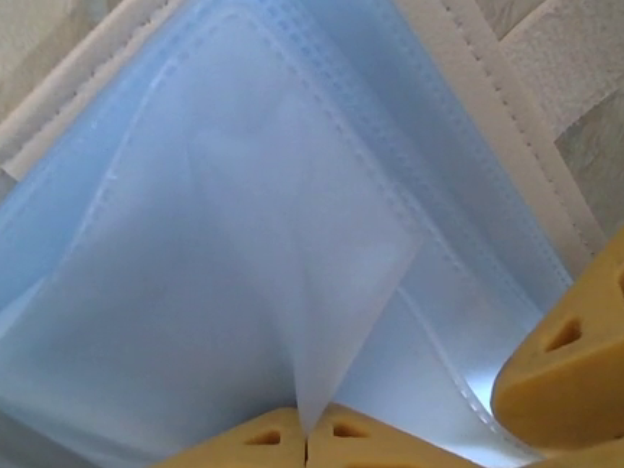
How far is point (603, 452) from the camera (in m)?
0.064

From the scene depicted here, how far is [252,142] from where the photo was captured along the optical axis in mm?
73

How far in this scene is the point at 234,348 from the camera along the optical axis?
0.083 metres

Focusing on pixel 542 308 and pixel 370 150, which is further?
pixel 542 308

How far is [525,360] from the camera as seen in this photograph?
8.2 cm

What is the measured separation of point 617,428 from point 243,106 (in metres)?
0.068

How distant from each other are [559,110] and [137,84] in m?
0.072

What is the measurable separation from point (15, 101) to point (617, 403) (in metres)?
0.087

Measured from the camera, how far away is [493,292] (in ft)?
0.320

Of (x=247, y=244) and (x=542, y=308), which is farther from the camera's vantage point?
(x=542, y=308)

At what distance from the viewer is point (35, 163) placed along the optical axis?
0.215ft

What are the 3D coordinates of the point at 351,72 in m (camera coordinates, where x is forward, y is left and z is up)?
(0.076, -0.005, 0.022)

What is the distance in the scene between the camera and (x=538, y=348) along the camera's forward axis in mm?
82

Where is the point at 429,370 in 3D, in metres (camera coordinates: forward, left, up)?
(0.098, -0.020, -0.024)

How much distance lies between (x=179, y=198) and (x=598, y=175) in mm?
81

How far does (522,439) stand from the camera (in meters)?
0.085

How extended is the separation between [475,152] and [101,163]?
2.12 inches

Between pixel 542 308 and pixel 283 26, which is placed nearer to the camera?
pixel 283 26

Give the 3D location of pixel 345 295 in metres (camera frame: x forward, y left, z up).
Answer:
(0.086, -0.005, -0.009)

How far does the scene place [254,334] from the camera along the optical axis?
0.083 metres

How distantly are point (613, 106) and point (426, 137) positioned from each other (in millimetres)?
45
